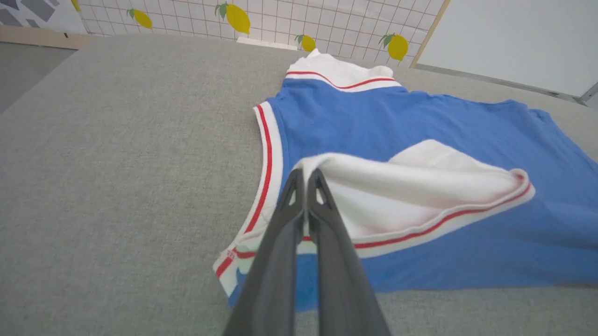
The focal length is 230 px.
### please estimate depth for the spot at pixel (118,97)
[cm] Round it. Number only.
26

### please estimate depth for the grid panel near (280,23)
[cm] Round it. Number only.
80

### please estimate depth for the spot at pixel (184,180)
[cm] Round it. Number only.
20

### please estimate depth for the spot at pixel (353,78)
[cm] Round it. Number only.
32

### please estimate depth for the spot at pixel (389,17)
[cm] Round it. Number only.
78

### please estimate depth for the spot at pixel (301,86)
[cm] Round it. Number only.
28

